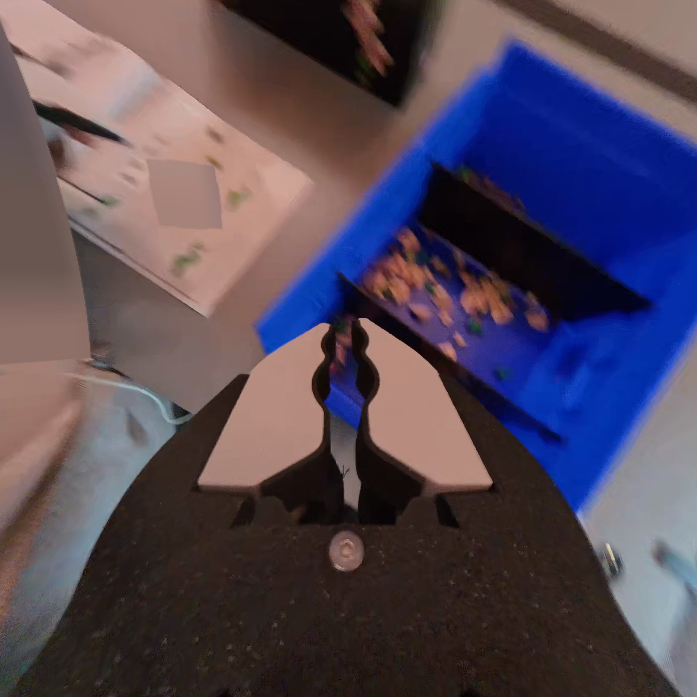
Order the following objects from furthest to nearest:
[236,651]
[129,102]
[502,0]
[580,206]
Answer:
[502,0], [129,102], [580,206], [236,651]

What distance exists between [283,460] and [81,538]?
0.214 m

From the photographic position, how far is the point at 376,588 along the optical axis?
45mm

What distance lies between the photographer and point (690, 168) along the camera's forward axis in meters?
0.206

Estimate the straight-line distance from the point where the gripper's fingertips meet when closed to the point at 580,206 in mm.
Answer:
274

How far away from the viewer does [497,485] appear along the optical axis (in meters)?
0.063

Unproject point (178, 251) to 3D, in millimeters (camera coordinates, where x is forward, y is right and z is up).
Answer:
(282, -163, 94)

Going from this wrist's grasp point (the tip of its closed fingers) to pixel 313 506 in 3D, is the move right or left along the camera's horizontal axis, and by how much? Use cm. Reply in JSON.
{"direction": "left", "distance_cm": 2.7}

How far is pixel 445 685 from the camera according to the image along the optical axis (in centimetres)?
3.7

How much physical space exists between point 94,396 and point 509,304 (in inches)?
13.78

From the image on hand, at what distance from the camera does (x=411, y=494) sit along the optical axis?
6.6cm

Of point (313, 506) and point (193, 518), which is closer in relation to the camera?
point (193, 518)

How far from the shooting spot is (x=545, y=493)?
6.2 centimetres

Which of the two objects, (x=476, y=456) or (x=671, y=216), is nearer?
(x=476, y=456)

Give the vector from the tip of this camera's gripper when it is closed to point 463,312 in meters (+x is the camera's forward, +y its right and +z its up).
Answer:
(0.137, 0.111, 0.024)

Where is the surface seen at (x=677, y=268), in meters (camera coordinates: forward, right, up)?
(0.215, 0.241, 0.059)

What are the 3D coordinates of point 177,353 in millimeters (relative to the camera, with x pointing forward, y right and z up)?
(269, -158, -4)

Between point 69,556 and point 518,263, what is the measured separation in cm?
38.0

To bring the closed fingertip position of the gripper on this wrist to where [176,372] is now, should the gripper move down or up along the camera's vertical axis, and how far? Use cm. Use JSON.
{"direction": "down", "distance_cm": 3.2}

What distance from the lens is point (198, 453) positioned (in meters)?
0.069

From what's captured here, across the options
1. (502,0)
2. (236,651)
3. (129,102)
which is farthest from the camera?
(502,0)

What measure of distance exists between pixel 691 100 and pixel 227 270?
21.86 inches

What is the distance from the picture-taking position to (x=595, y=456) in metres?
0.172

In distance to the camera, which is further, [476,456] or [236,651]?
[476,456]

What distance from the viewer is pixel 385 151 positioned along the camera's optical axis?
1.012 feet

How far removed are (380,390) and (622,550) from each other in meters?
0.349

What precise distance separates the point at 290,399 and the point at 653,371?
0.223 m
